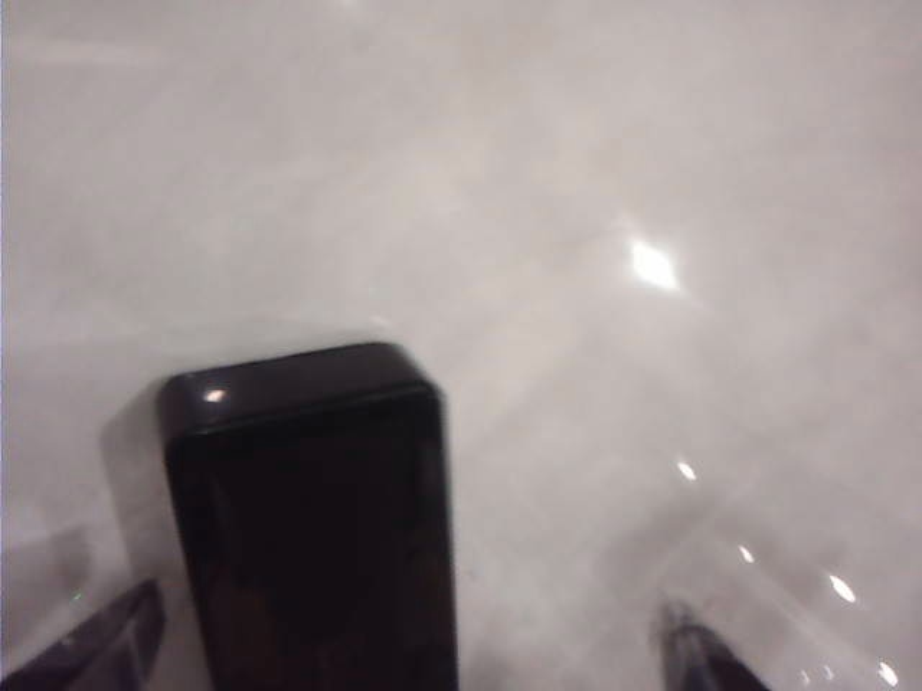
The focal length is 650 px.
Question: Say whether the arm needs to shift left or right to align with the black eraser at [310, 520].
A) left B) right
Answer: A

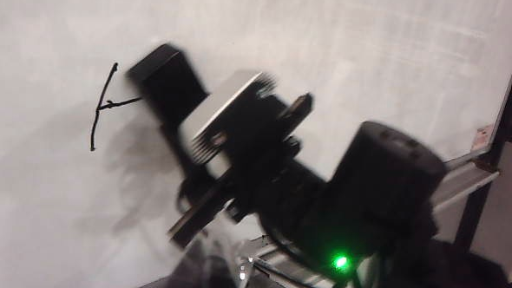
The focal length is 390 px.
Question: Say whether the arm needs to shift left or right to align with the dark block at [165, 81].
A) right B) left
Answer: B

